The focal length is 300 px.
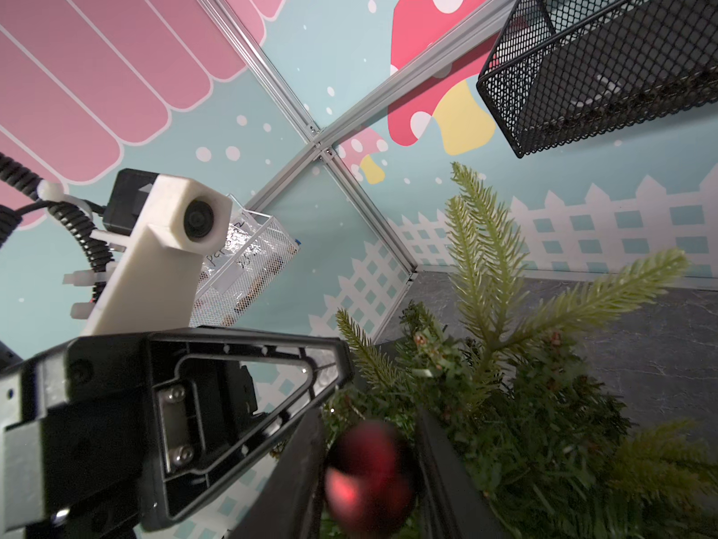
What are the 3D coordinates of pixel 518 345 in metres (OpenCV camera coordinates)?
(0.079, 0.035, 0.146)

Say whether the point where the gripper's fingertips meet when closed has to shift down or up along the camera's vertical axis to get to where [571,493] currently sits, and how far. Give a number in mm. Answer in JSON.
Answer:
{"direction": "down", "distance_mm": 38}

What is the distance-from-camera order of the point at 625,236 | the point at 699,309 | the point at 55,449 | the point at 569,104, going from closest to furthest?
the point at 55,449 < the point at 569,104 < the point at 699,309 < the point at 625,236

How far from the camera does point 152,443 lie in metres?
0.125

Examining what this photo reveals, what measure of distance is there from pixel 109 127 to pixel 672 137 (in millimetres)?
841

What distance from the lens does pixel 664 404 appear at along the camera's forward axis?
13.42 inches

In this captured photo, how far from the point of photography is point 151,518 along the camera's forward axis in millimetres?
119

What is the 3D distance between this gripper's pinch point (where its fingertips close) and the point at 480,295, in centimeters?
10.0

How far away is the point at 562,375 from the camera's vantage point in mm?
127

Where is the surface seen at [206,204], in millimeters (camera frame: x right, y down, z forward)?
(-83, -33, 168)

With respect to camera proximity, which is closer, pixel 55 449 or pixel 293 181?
pixel 55 449

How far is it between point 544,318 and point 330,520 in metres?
0.122

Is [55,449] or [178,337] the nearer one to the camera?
[55,449]

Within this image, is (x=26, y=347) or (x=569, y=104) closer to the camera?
(x=569, y=104)

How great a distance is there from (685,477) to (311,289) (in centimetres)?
68.3

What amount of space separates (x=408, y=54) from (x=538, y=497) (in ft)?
1.716

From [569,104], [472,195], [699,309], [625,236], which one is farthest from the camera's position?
[625,236]

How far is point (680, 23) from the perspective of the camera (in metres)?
0.155

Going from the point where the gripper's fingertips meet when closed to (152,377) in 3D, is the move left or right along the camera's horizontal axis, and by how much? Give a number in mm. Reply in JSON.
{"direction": "left", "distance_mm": 89}

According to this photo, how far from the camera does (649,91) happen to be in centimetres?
18.4

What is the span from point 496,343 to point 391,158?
565mm

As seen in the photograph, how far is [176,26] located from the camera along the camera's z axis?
591 millimetres

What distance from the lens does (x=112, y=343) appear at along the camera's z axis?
0.124m

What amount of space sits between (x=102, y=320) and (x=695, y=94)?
347 mm

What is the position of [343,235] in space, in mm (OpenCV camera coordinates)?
(-38, -87, 804)

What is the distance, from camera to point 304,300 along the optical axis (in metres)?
0.755

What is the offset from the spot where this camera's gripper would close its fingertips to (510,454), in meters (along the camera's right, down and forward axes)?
(0.056, 0.021, 0.024)
